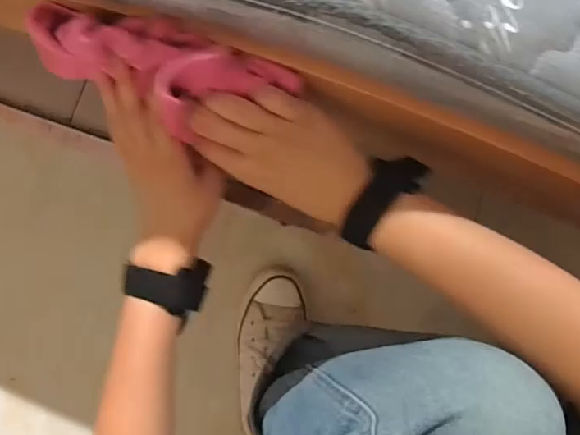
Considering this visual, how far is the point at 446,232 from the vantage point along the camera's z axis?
298 millimetres

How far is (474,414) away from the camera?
0.773 ft

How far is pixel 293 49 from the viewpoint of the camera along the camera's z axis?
274 mm

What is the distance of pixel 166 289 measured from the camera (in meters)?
0.357

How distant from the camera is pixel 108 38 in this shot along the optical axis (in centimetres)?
28.0

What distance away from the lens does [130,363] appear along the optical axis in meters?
0.345

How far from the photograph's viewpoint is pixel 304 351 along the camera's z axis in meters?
0.538

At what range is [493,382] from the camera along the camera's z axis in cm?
24.5
